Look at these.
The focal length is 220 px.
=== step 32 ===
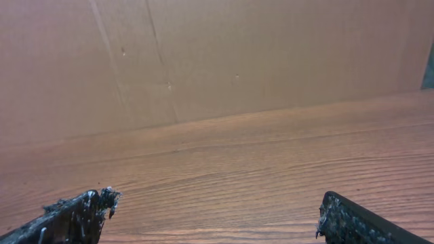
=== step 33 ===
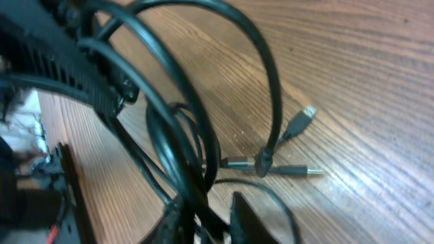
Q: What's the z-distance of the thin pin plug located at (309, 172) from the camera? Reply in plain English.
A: I'd say 23 centimetres.
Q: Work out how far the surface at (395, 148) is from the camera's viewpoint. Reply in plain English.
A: Roughly 20 centimetres.
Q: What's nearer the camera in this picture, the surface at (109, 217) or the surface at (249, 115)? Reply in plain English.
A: The surface at (249, 115).
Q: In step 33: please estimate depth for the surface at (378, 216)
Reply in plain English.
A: The depth is 19 centimetres.
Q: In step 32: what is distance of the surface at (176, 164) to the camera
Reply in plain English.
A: It's 46 centimetres away.
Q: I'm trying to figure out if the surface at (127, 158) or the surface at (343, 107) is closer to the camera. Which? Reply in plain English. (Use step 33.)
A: The surface at (343, 107), it seems.
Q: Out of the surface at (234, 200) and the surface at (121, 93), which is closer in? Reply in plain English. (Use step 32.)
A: It looks like the surface at (234, 200) is nearer.
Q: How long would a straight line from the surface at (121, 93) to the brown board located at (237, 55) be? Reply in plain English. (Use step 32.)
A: Best guess: 35 centimetres.
